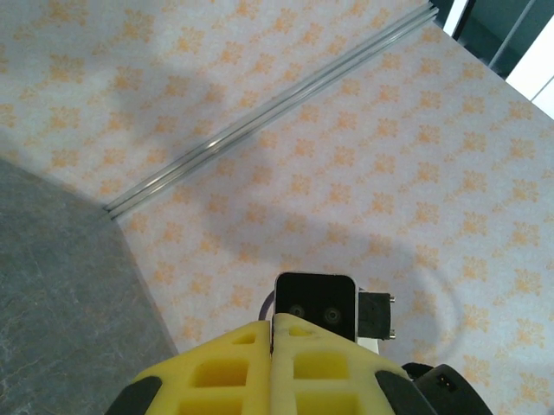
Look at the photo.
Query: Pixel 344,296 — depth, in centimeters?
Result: That's 17.1 cm.
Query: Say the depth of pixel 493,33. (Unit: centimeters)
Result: It's about 232.5 cm away.
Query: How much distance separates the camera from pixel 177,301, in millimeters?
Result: Looks like 743 mm.
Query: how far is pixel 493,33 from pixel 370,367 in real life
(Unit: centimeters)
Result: roughly 298.5 cm
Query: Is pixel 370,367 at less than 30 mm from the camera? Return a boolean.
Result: False
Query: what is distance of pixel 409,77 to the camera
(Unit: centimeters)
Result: 82.6 cm or so.
